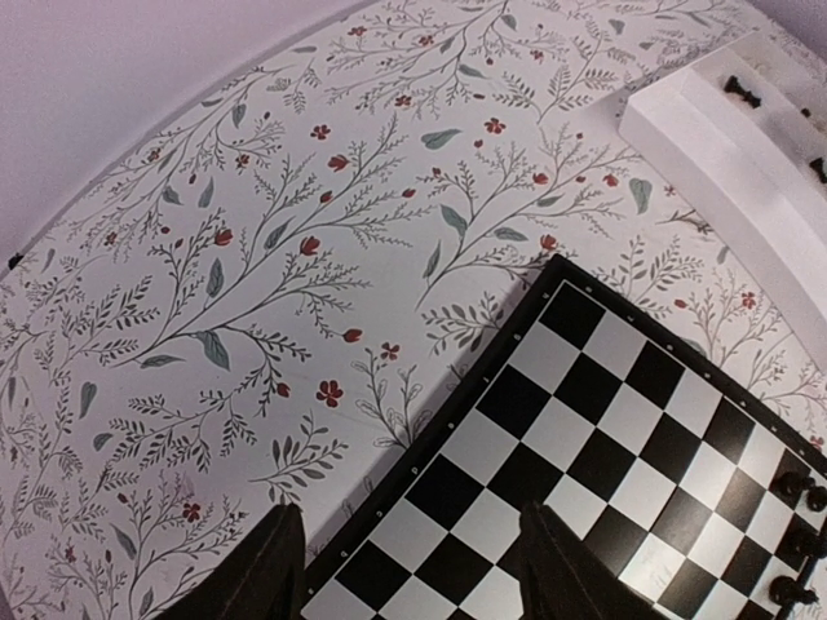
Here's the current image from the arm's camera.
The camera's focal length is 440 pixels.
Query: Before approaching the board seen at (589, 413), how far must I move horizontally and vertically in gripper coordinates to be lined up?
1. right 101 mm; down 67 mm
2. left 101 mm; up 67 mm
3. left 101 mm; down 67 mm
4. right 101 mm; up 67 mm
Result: 1.
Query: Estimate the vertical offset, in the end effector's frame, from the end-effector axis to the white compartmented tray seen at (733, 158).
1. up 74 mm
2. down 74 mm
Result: 1.
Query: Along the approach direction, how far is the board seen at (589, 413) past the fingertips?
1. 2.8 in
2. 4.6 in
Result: 2.
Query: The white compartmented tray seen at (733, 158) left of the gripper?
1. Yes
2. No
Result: 2.
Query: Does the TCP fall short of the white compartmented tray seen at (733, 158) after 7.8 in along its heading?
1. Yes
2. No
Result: 1.
